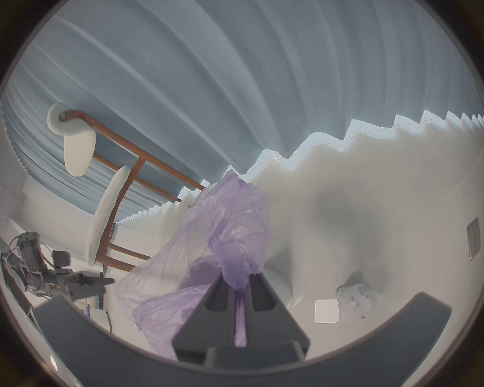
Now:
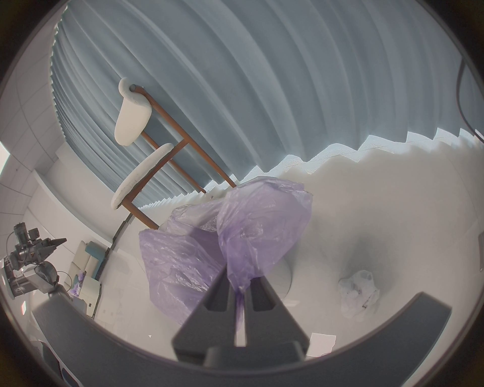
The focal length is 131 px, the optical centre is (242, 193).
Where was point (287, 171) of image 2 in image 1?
[264, 169]
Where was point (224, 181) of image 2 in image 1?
[196, 189]
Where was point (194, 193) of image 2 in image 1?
[169, 203]
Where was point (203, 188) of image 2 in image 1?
[177, 197]
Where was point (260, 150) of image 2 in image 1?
[232, 152]
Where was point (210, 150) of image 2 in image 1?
[174, 160]
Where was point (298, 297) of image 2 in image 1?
[300, 308]
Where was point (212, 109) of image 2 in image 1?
[166, 113]
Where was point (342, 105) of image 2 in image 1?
[325, 91]
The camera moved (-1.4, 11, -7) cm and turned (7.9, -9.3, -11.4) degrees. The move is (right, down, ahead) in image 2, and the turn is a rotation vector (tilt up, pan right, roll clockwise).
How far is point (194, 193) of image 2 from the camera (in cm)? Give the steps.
Same point in image 1: (169, 203)
Lens distortion: too large to triangulate
Estimated depth ≈ 105.4 cm
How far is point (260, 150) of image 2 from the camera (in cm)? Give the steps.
Same point in image 1: (232, 152)
Lens distortion: small
Without the rotation = (232, 152) rotated by (-7.9, 9.3, 11.4) degrees = (260, 172)
Parallax in y = 172 - 150 = 22 px
Pixels from centre = 172 - 193 = -21 px
Depth = (focal length · move down - pixels from centre · move ahead) / parallax = (131 · 11 - (-21) · (-7)) / 22 = (1441 - 147) / 22 = 1294 / 22 = 58.8 cm
